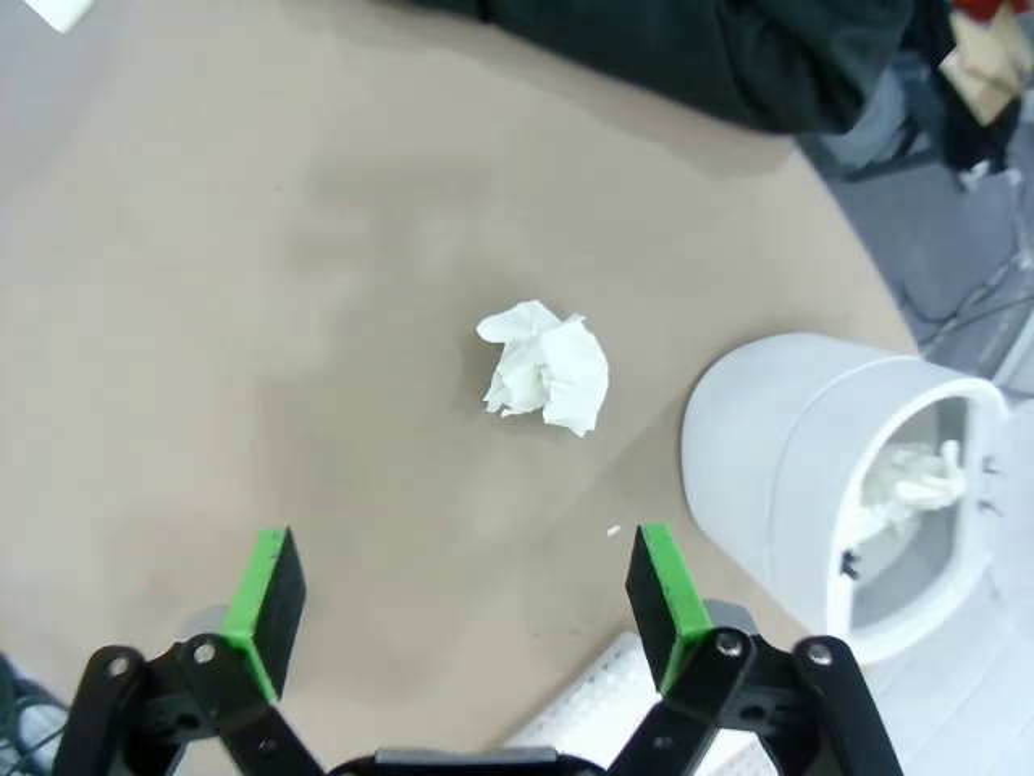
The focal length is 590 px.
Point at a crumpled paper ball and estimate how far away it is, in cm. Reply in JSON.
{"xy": [548, 369], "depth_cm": 27.0}
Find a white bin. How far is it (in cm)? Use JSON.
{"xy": [790, 468], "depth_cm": 22.7}
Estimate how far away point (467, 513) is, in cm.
30.7
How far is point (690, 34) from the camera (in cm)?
22.2
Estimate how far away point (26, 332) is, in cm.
23.2
